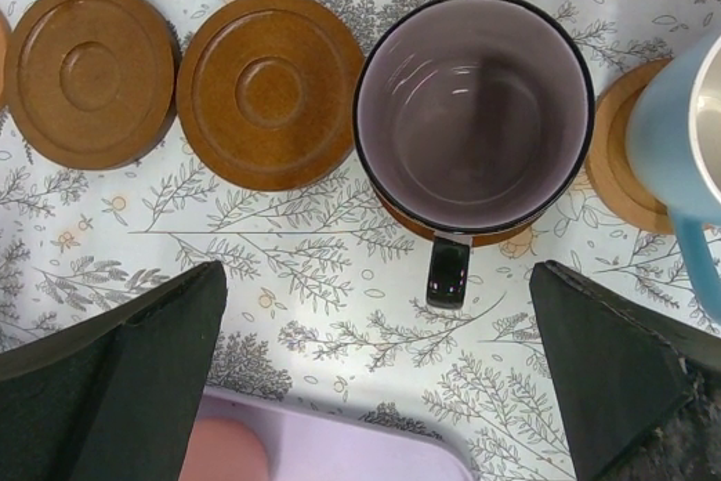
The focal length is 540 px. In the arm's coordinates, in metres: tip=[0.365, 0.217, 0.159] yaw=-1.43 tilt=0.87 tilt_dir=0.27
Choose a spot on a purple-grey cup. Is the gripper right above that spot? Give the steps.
Purple-grey cup: pixel (475, 97)
Spot straight below the gripper: (420, 238)
Gap right in the image ≈ 0.030 m
Gap up in the image ≈ 0.074 m
Image right, in the arm's axes = (cos(yaw), sin(yaw)) = (cos(-1.43), sin(-1.43)) = (0.140, -0.990)
Image up, in the arm's axes = (-sin(yaw), cos(yaw)) = (0.990, 0.140)
Move = gap right × image right + gap up × image up = 0.030 × (0.140, -0.990) + 0.074 × (0.990, 0.140) = (0.077, -0.019) m
Target = tip + move = (0.365, 0.217) + (0.077, -0.019) = (0.442, 0.198) m
Length of the move = √(0.077² + (-0.019)²) = 0.079 m
Lined up (within 0.02 m)? 0.079 ≥ 0.02, so no
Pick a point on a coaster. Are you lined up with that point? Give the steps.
Coaster: pixel (270, 69)
Spot straight below the gripper: (420, 238)
Gap right in the image ≈ -0.083 m
Gap up in the image ≈ 0.093 m
Image right, in the arm's axes = (cos(yaw), sin(yaw)) = (cos(-1.43), sin(-1.43)) = (0.140, -0.990)
Image up, in the arm's axes = (-sin(yaw), cos(yaw)) = (0.990, 0.140)
Move = gap right × image right + gap up × image up = -0.083 × (0.140, -0.990) + 0.093 × (0.990, 0.140) = (0.080, 0.095) m
Target = tip + move = (0.365, 0.217) + (0.080, 0.095) = (0.445, 0.312) m
Length of the move = √(0.080² + 0.095²) = 0.124 m
Lined up (within 0.02 m)? 0.124 ≥ 0.02, so no
